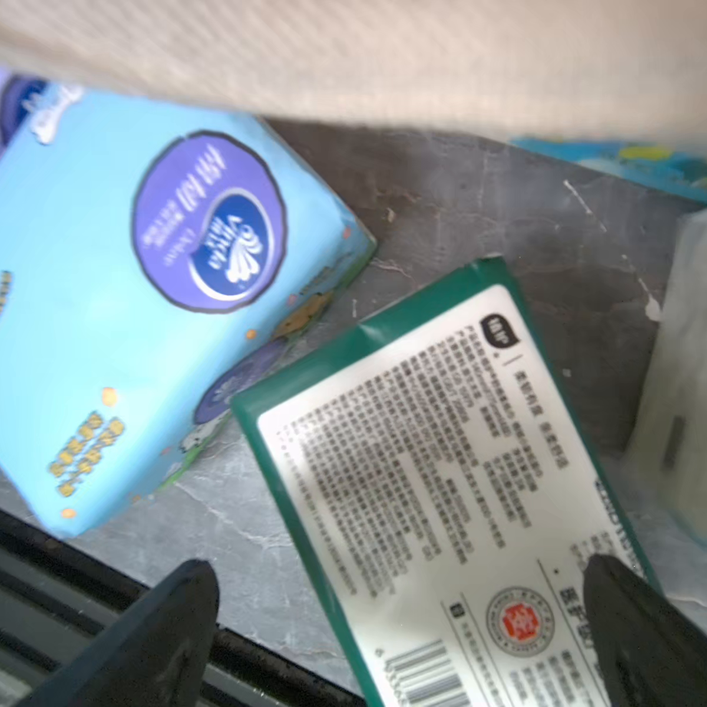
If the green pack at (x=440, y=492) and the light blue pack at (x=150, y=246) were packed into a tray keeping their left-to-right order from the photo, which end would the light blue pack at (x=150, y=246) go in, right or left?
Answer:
Left
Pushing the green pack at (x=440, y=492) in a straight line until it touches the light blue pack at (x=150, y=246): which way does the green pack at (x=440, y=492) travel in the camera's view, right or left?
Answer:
Left
